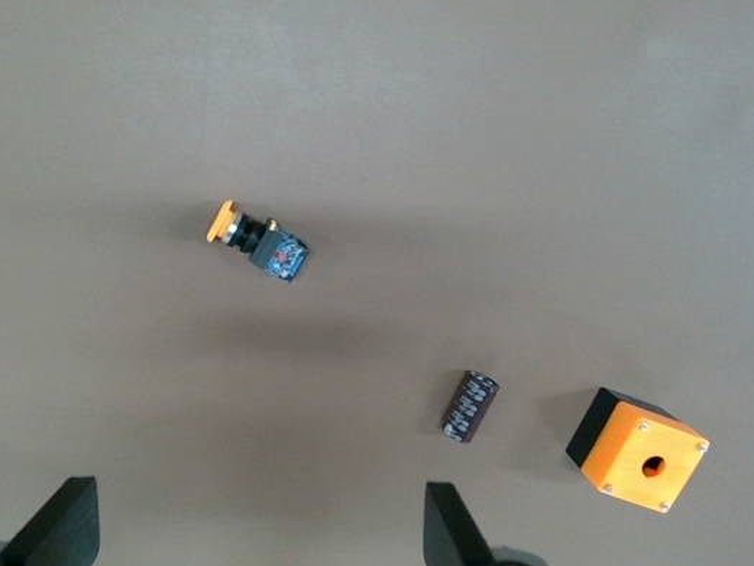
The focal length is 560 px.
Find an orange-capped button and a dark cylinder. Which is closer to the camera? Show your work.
Orange-capped button: pixel (259, 242), depth ≈ 45.9 cm
Dark cylinder: pixel (468, 404), depth ≈ 50.8 cm
Depths: 45.9 < 50.8
Closer: orange-capped button
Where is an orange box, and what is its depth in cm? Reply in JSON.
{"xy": [637, 450], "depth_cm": 48.2}
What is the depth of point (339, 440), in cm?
53.9
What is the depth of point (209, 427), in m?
0.530
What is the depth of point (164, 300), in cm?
49.6
